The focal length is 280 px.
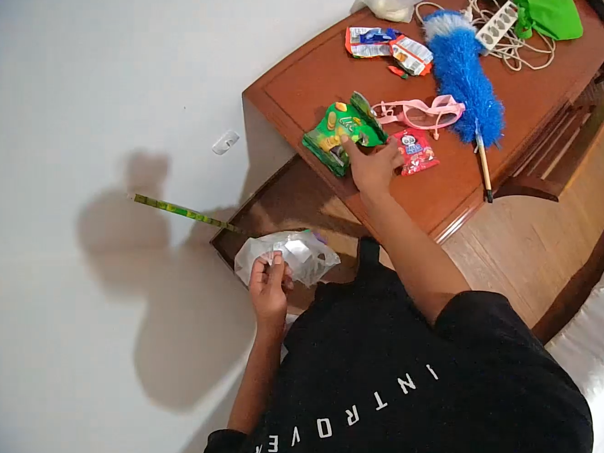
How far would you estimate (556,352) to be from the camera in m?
0.816

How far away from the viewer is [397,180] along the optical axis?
559mm

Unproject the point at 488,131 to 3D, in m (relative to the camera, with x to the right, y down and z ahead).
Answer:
(0.402, -0.217, 0.490)

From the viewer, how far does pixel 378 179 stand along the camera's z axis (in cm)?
44.8

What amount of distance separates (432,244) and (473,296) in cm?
9.3

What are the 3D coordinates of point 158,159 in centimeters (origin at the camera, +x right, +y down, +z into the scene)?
(-34.0, -15.4, 57.9)

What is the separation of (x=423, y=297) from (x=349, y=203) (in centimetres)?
28.1

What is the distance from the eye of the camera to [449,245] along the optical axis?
1235 millimetres

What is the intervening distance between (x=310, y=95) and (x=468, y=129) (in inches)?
14.52

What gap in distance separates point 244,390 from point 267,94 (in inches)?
24.32

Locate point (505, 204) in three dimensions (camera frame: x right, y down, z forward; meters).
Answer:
(1.070, -0.130, 1.192)

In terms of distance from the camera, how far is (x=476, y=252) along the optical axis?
122.7 cm

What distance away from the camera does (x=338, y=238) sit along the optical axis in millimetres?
1336

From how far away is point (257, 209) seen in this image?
1.357m

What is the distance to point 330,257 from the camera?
53.4 cm

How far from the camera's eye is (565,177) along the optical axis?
1.332 feet
